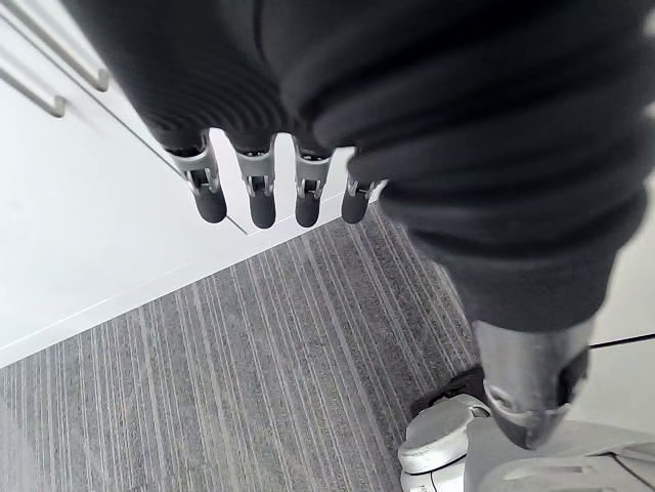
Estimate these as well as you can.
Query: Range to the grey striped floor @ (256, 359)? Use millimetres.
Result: approximately 765mm
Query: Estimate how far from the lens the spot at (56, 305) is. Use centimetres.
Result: approximately 74.7cm
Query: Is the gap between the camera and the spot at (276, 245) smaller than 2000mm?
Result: yes
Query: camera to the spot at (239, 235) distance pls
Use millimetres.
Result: approximately 740mm
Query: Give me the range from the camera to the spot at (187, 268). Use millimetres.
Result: approximately 794mm
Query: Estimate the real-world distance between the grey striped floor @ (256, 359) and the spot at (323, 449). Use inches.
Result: approximately 10.0in
